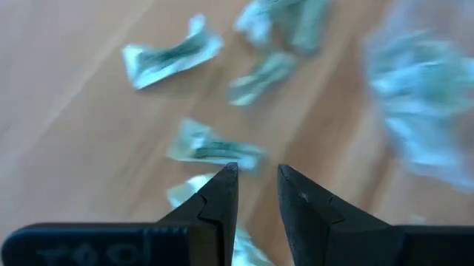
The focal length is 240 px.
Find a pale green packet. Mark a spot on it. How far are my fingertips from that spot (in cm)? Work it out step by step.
Where the fingertips would meet: pixel (261, 177), depth ≈ 11.0 cm
Pale green packet: pixel (198, 145), depth ≈ 15.3 cm
Forward = object depth - fingertip depth = 15.3 - 11.0 = 4.3 cm
Right of the fingertips ≈ -3.6 cm
Down from the fingertips ≈ -1.3 cm
Distance = sqrt(forward^2 + right^2 + down^2) = sqrt(4.3^2 + (-3.6)^2 + (-1.3)^2) = 5.8 cm
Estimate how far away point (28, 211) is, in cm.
13.3
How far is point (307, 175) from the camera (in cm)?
17.8
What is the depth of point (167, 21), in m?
0.16
